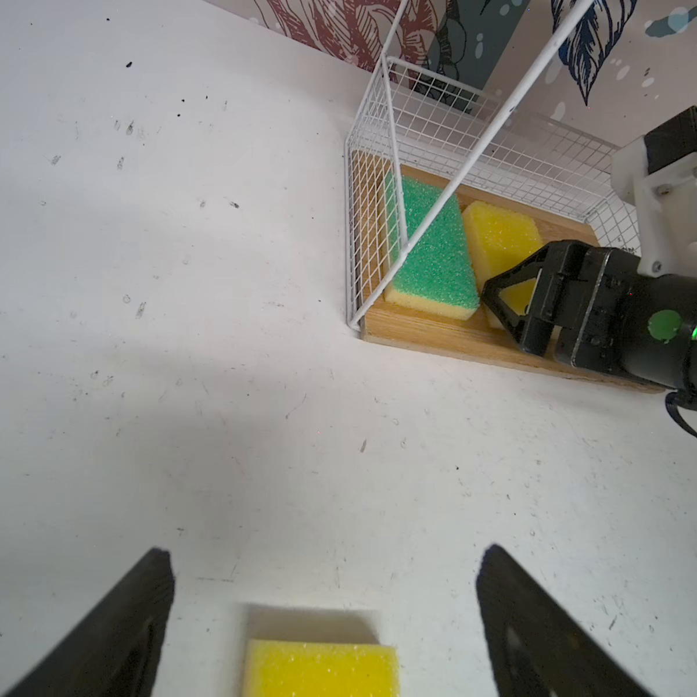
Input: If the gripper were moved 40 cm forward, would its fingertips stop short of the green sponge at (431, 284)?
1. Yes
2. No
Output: 2.
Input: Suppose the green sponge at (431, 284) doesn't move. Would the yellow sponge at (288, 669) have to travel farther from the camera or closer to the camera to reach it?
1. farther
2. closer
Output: 1.
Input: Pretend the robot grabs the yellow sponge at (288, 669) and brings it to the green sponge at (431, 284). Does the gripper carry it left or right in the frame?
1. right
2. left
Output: 1.
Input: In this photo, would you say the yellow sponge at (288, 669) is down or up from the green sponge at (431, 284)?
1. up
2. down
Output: 2.
